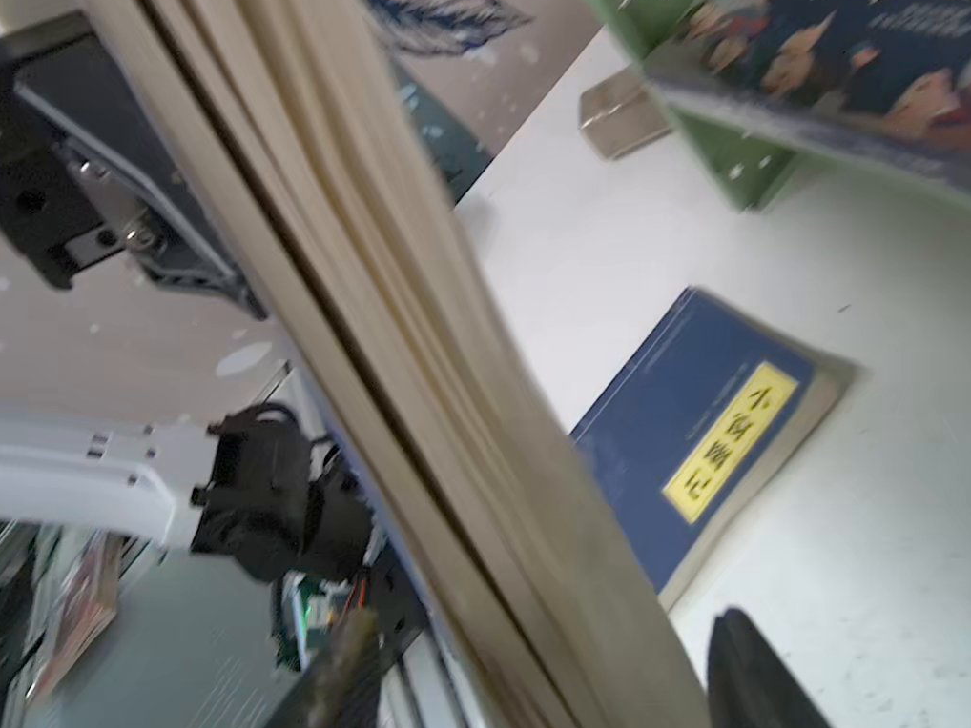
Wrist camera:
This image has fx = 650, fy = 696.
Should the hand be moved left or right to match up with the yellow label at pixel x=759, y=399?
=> right
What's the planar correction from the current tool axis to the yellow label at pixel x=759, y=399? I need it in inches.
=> You'd move 5.0in right and 5.4in down.
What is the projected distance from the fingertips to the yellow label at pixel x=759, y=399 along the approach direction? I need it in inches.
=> 9.1in in the pointing direction.
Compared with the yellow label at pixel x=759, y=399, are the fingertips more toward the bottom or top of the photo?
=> The fingertips are closer to the bottom edge than the yellow label at pixel x=759, y=399.
